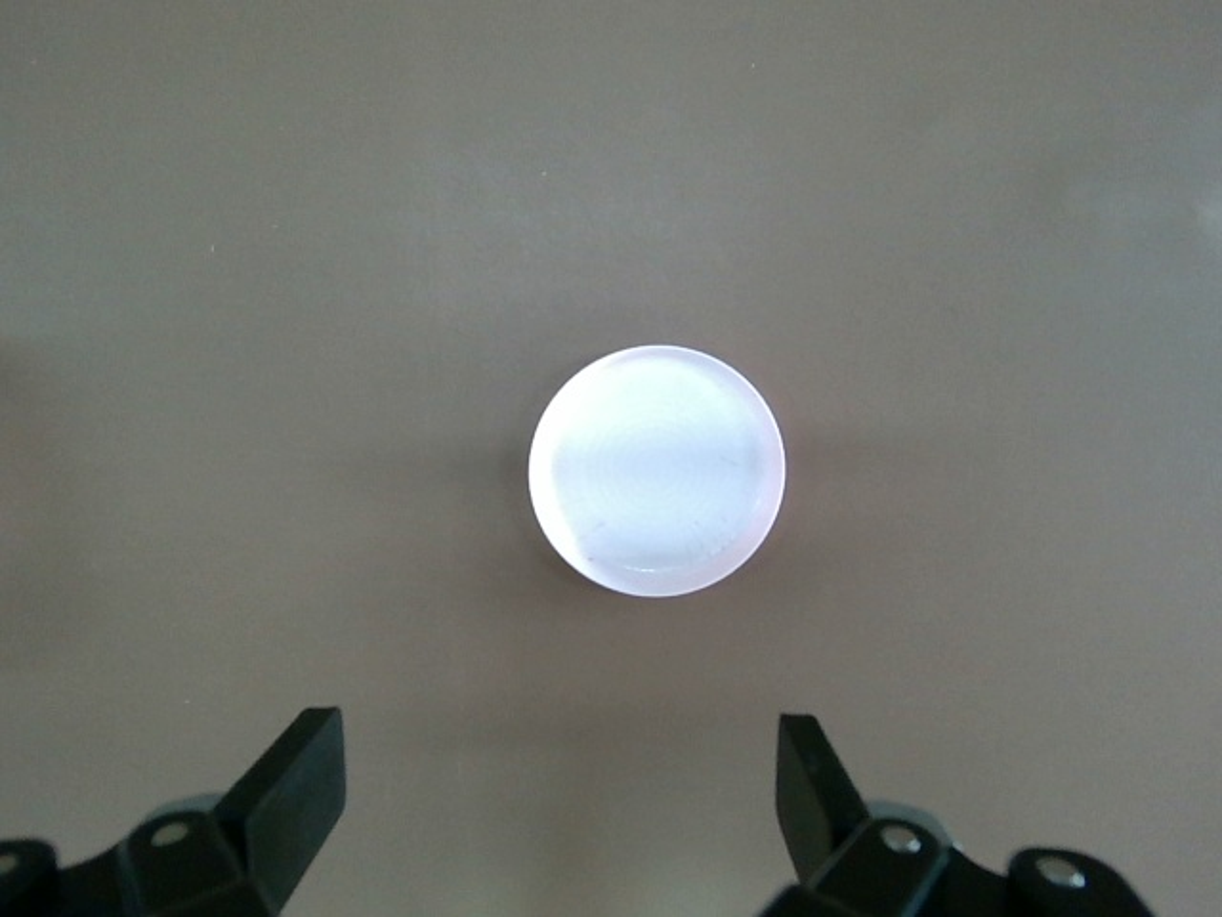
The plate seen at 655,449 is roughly 18 cm across.
